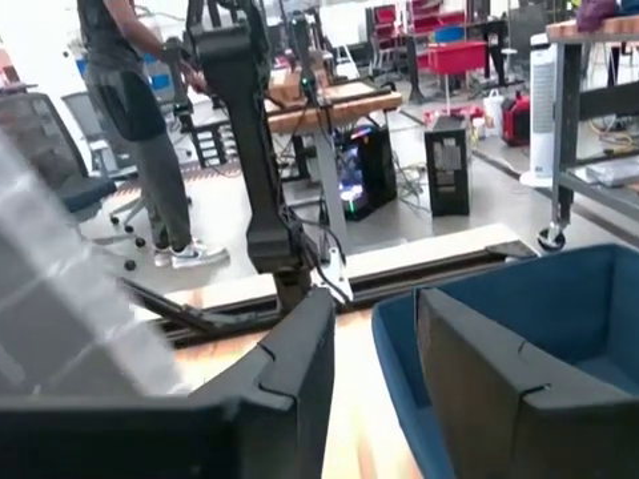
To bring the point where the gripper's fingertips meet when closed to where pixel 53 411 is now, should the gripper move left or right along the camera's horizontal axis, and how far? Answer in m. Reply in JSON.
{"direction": "left", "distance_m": 0.036}

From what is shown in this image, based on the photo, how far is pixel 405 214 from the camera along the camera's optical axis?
9.666 feet

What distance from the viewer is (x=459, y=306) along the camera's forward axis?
0.307 feet

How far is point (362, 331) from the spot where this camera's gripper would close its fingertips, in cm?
51.8

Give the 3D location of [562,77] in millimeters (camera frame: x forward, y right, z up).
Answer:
(2029, 1178, 783)

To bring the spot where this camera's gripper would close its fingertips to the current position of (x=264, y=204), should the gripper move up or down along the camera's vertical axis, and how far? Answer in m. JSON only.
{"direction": "up", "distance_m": 0.065}

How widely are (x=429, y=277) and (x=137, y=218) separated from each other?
320.8cm

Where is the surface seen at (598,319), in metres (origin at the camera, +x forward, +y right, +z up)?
(0.478, 0.320, -0.092)

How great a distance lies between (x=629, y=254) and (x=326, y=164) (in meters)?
1.877

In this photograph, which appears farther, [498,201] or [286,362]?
[498,201]

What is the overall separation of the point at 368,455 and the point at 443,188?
253.5 cm

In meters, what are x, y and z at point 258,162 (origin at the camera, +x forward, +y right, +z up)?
(0.557, -0.077, 0.098)

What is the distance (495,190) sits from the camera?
301.2 centimetres

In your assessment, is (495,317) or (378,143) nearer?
(495,317)

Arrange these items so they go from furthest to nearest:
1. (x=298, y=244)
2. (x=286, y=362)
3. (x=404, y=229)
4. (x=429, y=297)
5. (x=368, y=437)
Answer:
(x=404, y=229), (x=298, y=244), (x=368, y=437), (x=429, y=297), (x=286, y=362)

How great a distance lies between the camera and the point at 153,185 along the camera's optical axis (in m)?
2.610

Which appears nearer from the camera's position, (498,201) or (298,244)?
(298,244)

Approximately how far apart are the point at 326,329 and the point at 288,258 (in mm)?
522

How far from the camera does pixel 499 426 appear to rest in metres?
0.065

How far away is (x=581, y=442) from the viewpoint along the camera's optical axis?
1.85 inches

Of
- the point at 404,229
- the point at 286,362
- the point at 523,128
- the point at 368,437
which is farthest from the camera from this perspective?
the point at 523,128

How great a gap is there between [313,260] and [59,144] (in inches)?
106.87

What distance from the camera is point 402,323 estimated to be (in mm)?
452

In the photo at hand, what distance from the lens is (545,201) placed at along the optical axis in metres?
2.699

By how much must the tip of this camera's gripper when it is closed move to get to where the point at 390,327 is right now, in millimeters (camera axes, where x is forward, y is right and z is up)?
(339, 60, -74)

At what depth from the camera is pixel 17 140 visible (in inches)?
100.25

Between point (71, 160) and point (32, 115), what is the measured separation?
1.069 ft
